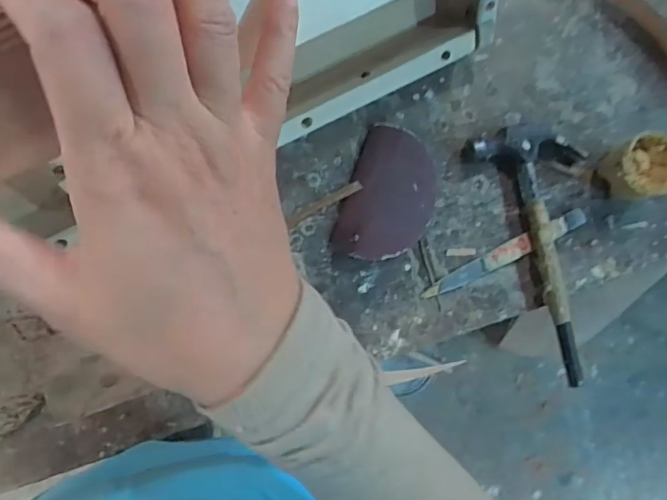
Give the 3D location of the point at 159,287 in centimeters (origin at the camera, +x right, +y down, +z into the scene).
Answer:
(-5.2, 1.1, 16.2)

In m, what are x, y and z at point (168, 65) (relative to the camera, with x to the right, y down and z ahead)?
(-0.047, -0.053, 0.154)

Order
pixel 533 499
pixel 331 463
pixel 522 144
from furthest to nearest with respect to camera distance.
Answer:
1. pixel 533 499
2. pixel 522 144
3. pixel 331 463

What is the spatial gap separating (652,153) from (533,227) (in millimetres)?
127

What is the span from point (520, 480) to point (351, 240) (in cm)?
123.1

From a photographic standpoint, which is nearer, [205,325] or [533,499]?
[205,325]

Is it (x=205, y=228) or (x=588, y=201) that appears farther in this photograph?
(x=588, y=201)

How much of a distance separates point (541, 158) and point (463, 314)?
0.549 feet

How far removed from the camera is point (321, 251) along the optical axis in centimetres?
48.7

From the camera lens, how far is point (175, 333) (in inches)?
6.56

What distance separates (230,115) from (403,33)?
348 mm

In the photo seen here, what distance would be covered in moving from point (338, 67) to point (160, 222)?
34.2 centimetres

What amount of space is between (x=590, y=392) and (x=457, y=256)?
1.20 m

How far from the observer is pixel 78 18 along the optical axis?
0.471 feet

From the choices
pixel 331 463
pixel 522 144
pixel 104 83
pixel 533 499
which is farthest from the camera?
pixel 533 499

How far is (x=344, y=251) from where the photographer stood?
0.49m

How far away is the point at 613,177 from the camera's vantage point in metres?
0.50

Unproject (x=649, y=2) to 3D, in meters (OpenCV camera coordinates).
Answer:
(0.309, -0.242, 0.530)

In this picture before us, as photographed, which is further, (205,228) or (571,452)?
(571,452)

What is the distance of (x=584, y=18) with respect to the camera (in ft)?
1.72

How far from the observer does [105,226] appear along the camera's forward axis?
156 mm

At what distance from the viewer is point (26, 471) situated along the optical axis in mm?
447

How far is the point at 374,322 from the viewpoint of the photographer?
49.1 centimetres
